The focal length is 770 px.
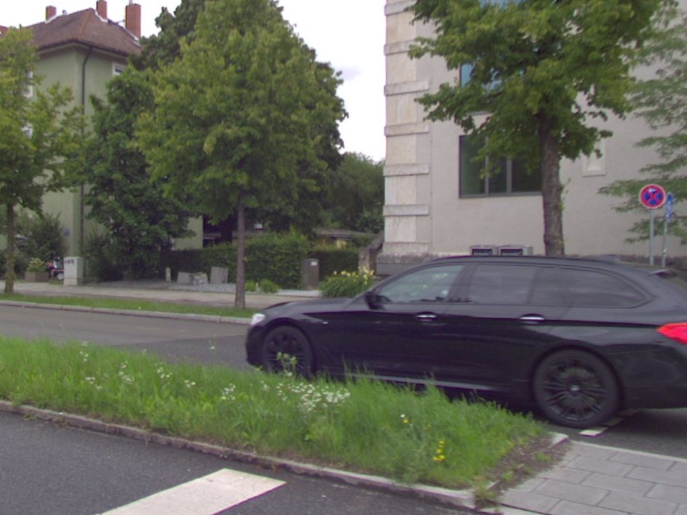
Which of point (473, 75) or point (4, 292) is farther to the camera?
point (4, 292)

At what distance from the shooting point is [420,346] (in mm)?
7677

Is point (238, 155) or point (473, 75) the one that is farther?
point (238, 155)

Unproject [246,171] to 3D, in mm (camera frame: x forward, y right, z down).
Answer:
(19831, -2534, -2168)

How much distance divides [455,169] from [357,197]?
3084 cm

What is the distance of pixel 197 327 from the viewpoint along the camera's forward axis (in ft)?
60.7

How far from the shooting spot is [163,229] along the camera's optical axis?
2927cm

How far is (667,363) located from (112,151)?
25.4m

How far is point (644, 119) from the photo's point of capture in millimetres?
25400

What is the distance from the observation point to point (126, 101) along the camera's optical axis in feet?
98.3

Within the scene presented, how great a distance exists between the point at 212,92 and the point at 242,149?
196 centimetres

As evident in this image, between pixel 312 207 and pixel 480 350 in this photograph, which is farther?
pixel 312 207

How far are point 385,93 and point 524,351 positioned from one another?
23217 millimetres

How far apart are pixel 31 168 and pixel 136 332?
10.0 meters

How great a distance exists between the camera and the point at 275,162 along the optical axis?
20468 mm

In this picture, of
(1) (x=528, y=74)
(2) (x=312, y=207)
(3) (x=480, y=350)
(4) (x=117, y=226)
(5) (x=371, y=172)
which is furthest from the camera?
(5) (x=371, y=172)

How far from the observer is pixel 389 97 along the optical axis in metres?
29.5

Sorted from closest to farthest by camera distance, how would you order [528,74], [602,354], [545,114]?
[602,354] → [528,74] → [545,114]

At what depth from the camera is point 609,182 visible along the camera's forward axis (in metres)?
25.8

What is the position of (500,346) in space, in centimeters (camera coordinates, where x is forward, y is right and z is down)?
(730, 136, 77)

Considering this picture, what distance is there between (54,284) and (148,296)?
7660mm

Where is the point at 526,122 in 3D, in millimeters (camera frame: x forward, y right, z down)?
(15813, 3461, -2566)

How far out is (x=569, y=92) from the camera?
48.6 ft
